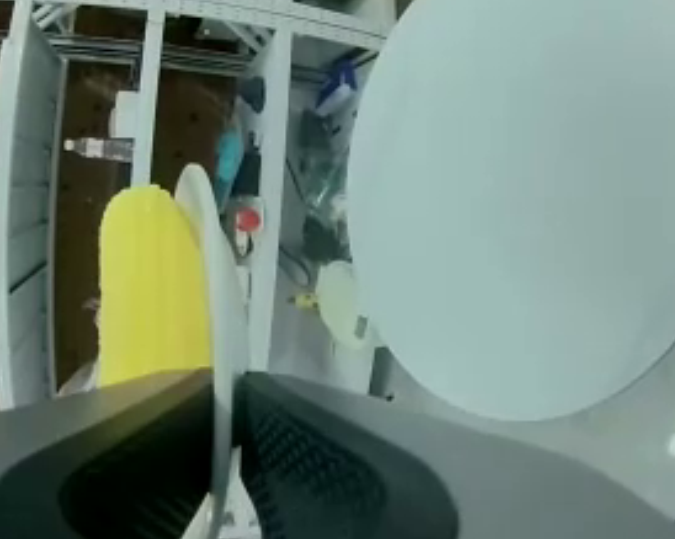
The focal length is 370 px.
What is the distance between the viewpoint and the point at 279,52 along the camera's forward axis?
1068 mm

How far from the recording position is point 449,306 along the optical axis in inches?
17.52

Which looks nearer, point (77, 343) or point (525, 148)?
point (525, 148)

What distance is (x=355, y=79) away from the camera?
1.405m

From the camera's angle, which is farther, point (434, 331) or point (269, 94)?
point (269, 94)

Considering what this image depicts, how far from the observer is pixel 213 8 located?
92.6 centimetres

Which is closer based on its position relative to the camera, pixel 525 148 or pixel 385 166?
pixel 525 148

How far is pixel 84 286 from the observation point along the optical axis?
58.52 inches

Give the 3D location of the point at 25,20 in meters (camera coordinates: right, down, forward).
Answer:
(-0.870, -0.702, 0.666)

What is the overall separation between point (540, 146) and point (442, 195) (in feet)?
0.450

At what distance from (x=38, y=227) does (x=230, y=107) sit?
3.452ft

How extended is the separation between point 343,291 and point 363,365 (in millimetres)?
437

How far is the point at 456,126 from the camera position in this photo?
0.417m

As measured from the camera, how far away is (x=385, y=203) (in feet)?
1.782

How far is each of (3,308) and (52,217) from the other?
2.080ft

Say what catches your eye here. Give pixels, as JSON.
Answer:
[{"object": "corn", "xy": [146, 289]}, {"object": "white plate", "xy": [220, 284]}]

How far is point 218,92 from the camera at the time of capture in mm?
1575

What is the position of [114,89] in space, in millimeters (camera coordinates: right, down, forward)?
(-992, -807, 1350)
